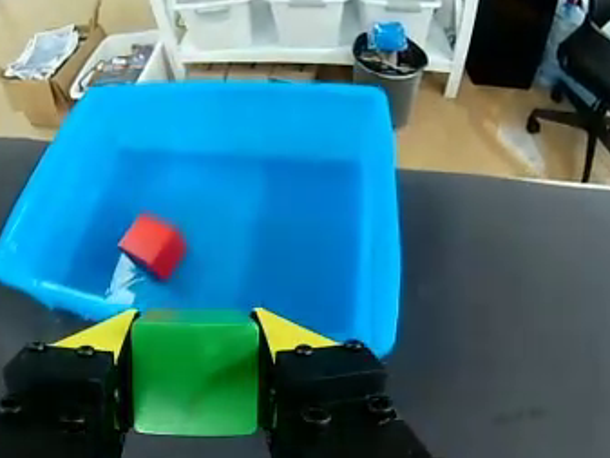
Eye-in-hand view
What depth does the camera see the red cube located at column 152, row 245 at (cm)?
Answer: 22.3 cm
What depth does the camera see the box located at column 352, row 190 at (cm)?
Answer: 27.6 cm
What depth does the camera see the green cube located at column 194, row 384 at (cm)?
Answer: 9.1 cm
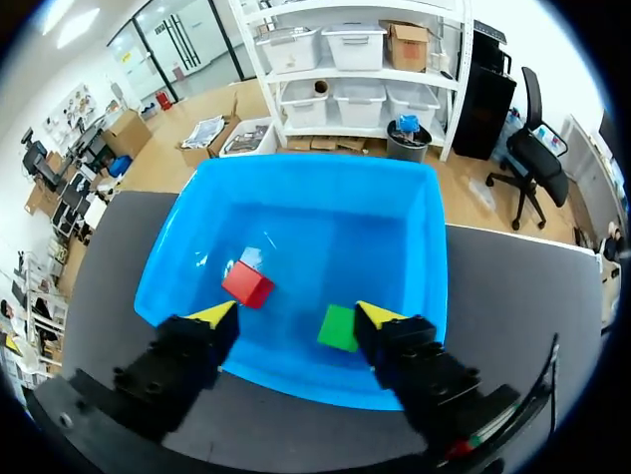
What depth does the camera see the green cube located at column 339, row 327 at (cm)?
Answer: 13.5 cm
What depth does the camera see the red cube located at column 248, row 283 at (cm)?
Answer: 16.2 cm
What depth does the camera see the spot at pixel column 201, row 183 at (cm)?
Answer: 19.5 cm
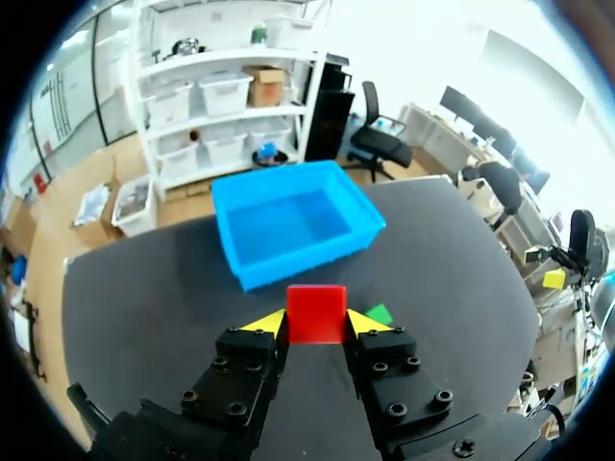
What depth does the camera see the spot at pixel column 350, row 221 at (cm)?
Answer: 36.8 cm
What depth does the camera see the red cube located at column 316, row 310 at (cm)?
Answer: 10.6 cm
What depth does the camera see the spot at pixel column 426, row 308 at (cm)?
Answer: 30.0 cm
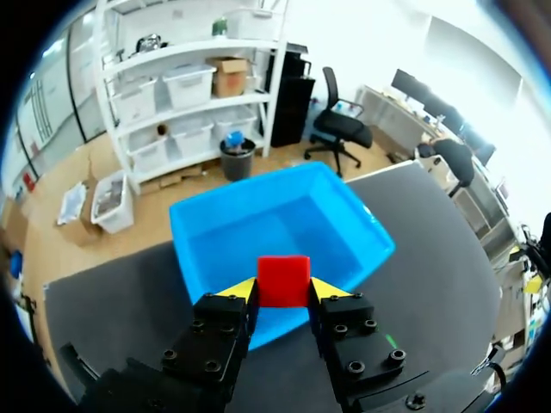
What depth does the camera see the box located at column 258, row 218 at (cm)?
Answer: 27.0 cm
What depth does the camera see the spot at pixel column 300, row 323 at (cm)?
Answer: 13.3 cm
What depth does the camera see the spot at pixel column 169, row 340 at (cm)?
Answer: 14.4 cm
